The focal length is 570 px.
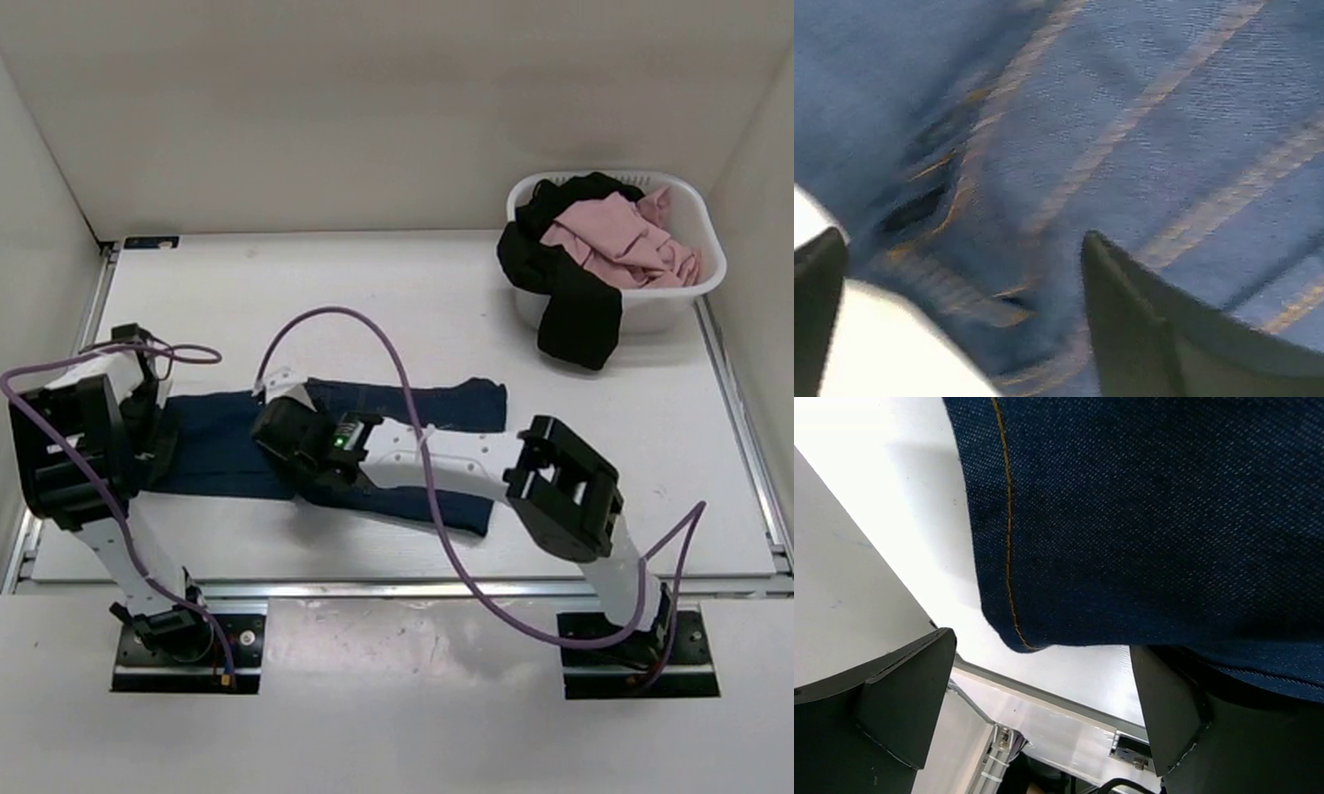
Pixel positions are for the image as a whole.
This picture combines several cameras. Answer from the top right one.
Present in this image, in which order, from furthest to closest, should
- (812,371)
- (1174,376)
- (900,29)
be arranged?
1. (900,29)
2. (812,371)
3. (1174,376)

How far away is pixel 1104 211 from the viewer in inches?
7.77

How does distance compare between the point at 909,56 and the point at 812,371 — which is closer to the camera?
the point at 812,371

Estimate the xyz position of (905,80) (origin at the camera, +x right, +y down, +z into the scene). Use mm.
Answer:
(-50, -38, 180)

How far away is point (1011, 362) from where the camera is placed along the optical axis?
0.207m

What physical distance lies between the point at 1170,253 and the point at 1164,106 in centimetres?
5.9

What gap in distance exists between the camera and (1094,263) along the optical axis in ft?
0.425

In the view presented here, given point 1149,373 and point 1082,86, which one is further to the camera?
point 1082,86

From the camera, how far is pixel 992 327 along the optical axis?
0.665 feet

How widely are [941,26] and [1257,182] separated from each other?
12.2cm

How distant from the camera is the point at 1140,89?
190 mm

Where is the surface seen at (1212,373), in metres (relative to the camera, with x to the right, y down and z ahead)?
(0.017, 0.019, 0.066)

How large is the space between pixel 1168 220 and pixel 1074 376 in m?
0.066

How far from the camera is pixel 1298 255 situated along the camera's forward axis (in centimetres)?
22.5

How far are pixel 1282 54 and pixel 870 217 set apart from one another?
146 millimetres

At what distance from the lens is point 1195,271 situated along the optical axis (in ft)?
0.729

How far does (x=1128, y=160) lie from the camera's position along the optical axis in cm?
19.5

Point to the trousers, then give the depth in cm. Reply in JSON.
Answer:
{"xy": [1131, 69], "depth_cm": 18.8}
